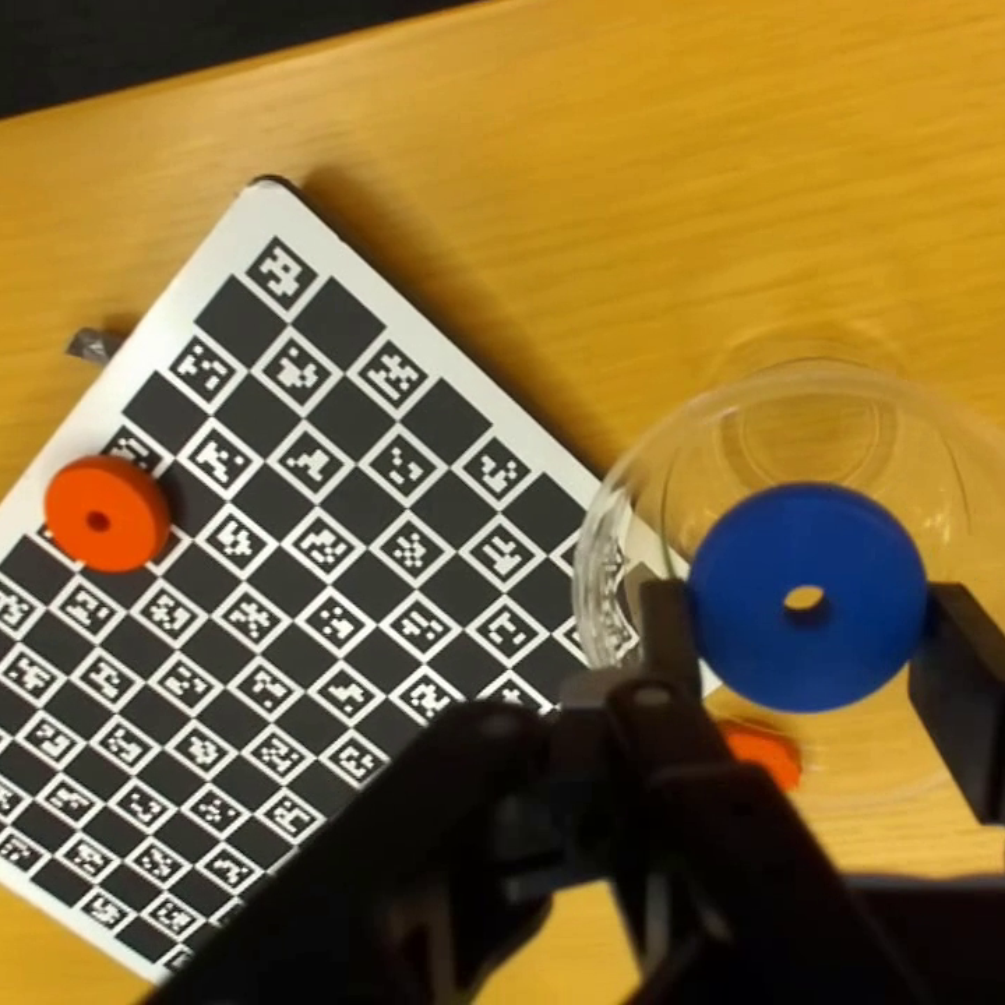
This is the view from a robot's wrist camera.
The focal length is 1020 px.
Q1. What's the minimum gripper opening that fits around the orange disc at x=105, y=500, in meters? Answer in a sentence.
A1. Width-wise, the orange disc at x=105, y=500 comes in at 0.04 meters.

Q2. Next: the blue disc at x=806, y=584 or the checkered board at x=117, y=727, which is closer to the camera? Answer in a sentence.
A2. Of the blue disc at x=806, y=584 and the checkered board at x=117, y=727, the lower depth value goes to the blue disc.

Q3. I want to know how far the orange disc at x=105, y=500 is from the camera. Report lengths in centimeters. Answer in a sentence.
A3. The distance from the camera to the orange disc at x=105, y=500 is 31 centimeters.

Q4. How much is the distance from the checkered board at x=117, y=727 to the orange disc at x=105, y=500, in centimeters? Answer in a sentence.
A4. Measured in 3D, the distance from the checkered board at x=117, y=727 to the orange disc at x=105, y=500 is 10 centimeters.

